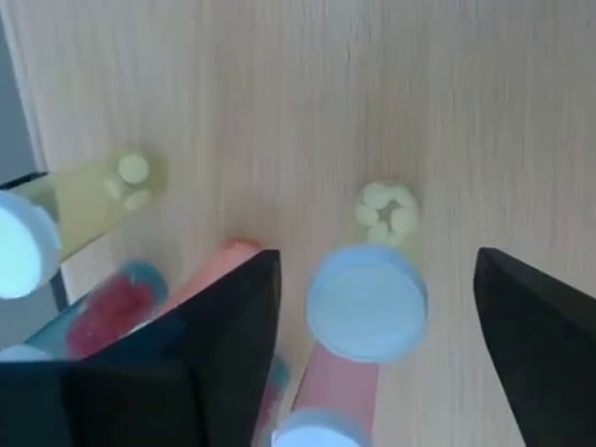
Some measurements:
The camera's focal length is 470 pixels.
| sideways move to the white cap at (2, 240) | left by 8.9 cm |
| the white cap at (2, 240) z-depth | 11.0 cm |
